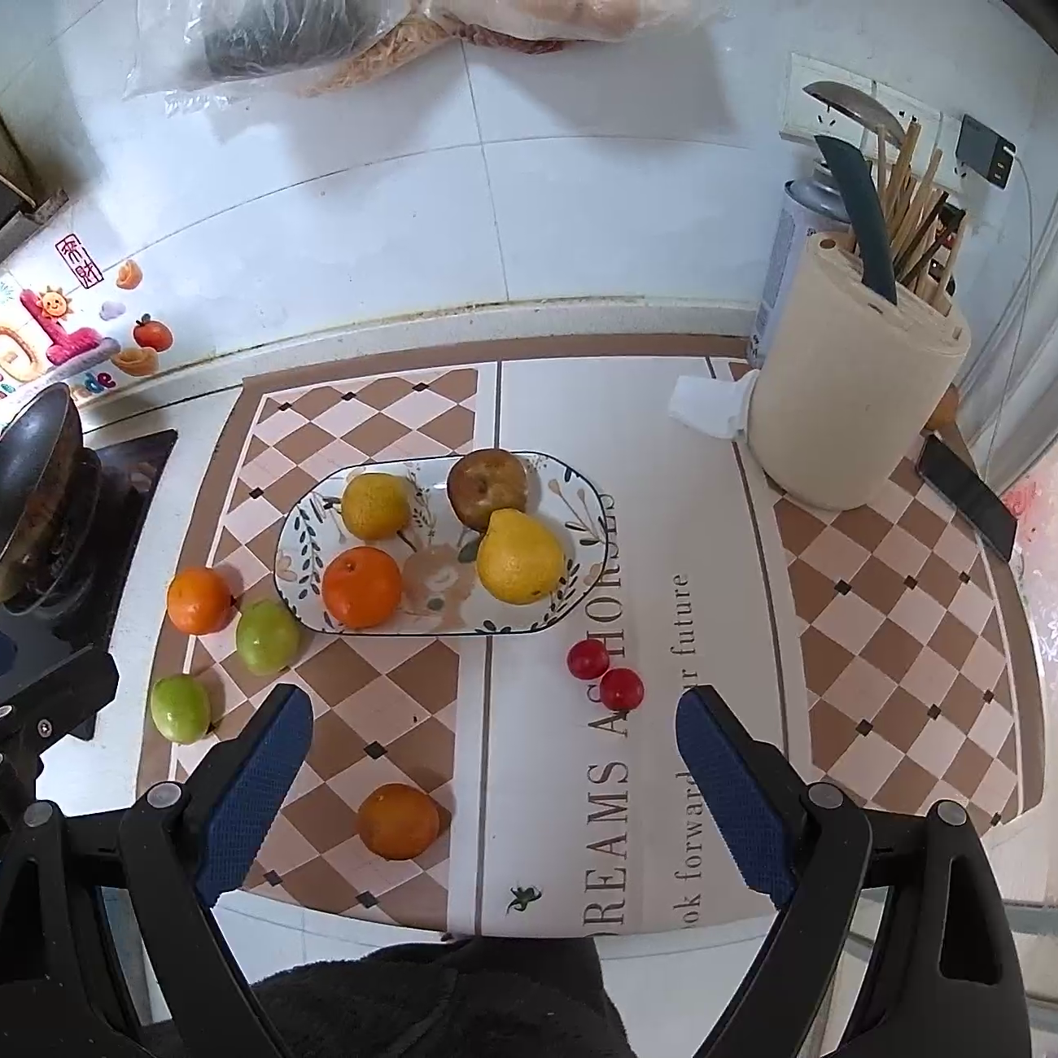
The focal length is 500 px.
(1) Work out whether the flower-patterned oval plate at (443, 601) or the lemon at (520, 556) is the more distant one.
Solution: The flower-patterned oval plate
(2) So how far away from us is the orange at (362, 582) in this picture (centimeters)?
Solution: Approx. 35.4 cm
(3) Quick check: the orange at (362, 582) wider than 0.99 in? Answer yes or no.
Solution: Yes
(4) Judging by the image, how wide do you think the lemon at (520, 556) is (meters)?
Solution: Approx. 0.059 m
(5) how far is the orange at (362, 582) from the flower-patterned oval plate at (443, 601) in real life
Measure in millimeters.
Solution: Approx. 69 mm
